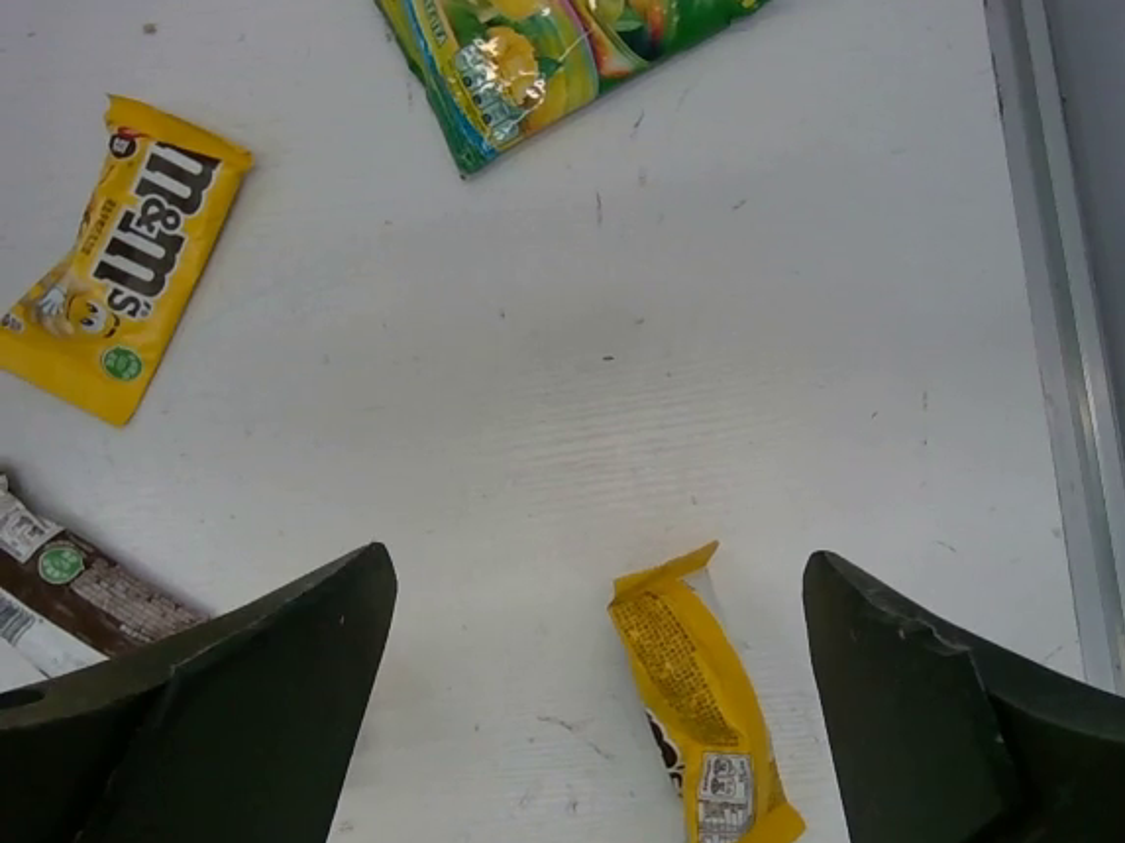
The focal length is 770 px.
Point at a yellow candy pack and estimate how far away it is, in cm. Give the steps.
Position in the image: (89, 333)
Edges: (53, 394), (186, 122)
Apparent size = √((186 − 53)² + (394 − 122)²) = 303 px
Actual size ≈ 13.4 cm
Distance = focal length × actual size / apparent size = 770 × 13.4 / 303 = 34.1 cm
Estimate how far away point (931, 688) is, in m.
0.09
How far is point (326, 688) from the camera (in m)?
0.12
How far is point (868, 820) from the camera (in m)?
0.11
